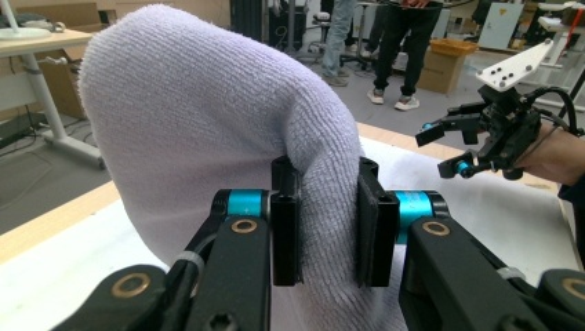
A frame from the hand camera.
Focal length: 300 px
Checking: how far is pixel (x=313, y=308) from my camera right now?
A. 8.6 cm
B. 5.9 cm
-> A
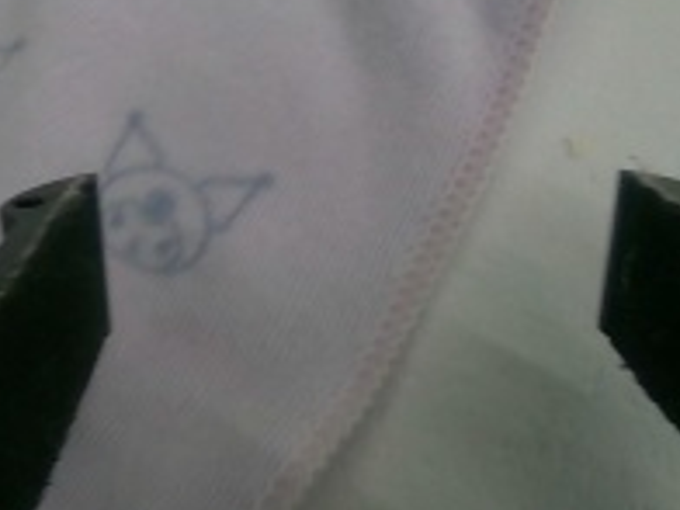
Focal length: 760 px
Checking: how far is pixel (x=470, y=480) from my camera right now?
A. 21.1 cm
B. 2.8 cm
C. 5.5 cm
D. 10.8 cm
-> D
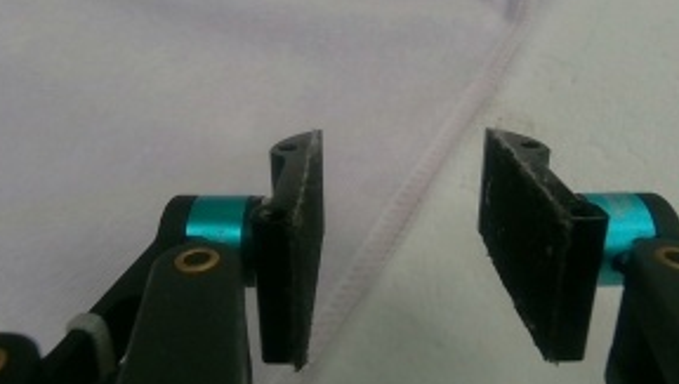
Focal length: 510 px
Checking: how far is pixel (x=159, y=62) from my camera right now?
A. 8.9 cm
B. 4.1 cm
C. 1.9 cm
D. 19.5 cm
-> D
